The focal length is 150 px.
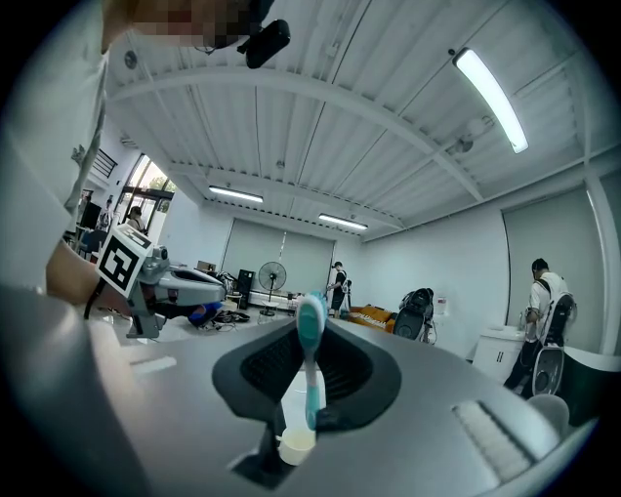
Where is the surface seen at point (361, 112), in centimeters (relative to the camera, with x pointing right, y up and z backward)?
(44.3, 117.2, -95.9)

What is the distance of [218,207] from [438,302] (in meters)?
5.908

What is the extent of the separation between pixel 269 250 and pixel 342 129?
3716mm

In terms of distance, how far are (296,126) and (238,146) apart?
39.66 inches

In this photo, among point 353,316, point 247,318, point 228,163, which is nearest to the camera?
point 228,163

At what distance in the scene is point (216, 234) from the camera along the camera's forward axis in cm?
405.0

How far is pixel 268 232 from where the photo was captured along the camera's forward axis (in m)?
4.453

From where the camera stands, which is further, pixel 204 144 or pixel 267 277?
pixel 267 277

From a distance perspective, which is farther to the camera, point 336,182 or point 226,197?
point 226,197

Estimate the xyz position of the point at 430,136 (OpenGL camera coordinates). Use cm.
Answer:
(128.6, 120.1, -107.7)

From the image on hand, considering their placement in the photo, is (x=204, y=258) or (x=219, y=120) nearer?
(x=219, y=120)

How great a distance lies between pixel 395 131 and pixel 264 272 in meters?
3.763

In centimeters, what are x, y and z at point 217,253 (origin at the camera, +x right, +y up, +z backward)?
(-280.8, -15.6, -402.0)

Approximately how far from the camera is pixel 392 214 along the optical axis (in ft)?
9.810

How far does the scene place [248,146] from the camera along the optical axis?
1.798 meters

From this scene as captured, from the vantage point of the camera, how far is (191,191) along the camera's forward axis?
3265 mm

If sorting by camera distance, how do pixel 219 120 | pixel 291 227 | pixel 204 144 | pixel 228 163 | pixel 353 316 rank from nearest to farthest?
pixel 219 120, pixel 204 144, pixel 228 163, pixel 353 316, pixel 291 227

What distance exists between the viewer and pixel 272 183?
8.412 ft

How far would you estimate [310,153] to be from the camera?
182.3 cm

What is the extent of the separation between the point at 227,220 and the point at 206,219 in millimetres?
713

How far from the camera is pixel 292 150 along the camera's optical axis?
5.876ft

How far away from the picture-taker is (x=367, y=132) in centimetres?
130.8

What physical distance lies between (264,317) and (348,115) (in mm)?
3948
